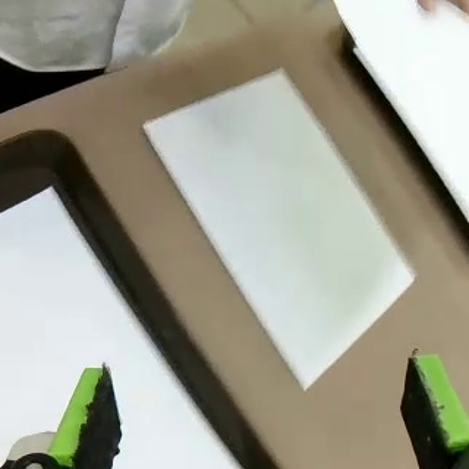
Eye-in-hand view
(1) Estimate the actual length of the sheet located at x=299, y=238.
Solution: 29.7 centimetres
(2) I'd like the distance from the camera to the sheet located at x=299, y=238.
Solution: 54.3 centimetres
